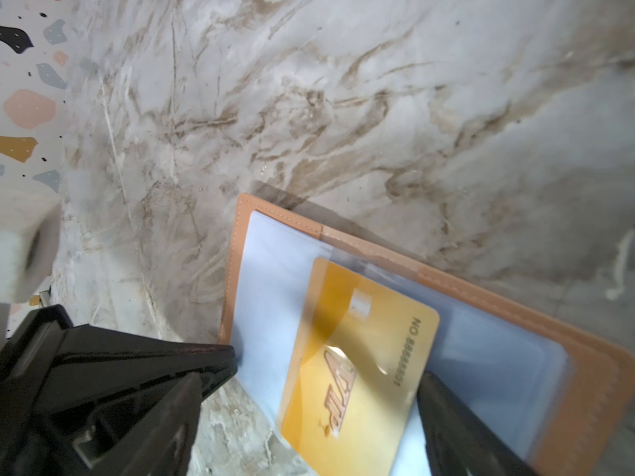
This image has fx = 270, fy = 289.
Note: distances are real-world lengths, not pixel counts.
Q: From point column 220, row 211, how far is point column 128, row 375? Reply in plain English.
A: Around 0.097 metres.
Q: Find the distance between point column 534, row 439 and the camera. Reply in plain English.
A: Its depth is about 0.083 metres.
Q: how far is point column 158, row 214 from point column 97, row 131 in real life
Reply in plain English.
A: 0.191 metres
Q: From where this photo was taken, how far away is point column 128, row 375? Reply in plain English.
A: About 0.119 metres from the camera.
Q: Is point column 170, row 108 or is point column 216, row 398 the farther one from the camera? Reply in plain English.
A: Point column 170, row 108 is further.
